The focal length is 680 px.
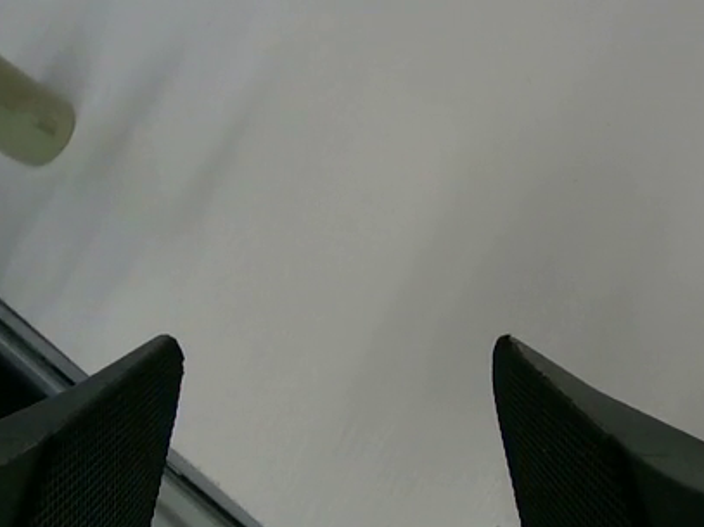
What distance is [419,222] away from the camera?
1.427 ft

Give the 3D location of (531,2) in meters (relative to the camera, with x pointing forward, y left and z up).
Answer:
(0.453, -0.120, 0.175)

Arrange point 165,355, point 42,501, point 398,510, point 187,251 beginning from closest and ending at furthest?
point 42,501, point 165,355, point 398,510, point 187,251

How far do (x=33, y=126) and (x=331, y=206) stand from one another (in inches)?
11.12

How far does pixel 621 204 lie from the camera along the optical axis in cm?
39.0

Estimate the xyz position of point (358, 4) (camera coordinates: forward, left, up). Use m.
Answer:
(0.510, -0.005, 0.196)

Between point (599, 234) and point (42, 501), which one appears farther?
point (599, 234)

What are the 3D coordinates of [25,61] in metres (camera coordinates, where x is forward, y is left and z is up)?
(0.654, 0.320, 0.198)

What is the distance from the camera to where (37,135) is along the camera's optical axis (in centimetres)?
56.9

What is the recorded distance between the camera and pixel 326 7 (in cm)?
52.1

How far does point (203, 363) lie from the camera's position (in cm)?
46.7

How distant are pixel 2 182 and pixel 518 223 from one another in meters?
0.468

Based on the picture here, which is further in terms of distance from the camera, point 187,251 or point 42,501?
point 187,251

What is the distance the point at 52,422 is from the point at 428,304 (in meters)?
0.334

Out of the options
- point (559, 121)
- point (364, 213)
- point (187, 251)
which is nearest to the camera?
point (559, 121)

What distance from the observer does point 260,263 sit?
1.548ft

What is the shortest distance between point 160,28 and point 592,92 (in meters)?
0.374

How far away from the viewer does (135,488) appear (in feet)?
0.385

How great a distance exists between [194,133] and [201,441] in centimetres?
23.9

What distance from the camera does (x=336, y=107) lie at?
488 mm

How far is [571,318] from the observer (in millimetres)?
381

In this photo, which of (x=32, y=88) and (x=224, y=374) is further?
(x=32, y=88)

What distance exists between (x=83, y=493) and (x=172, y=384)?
4.6cm
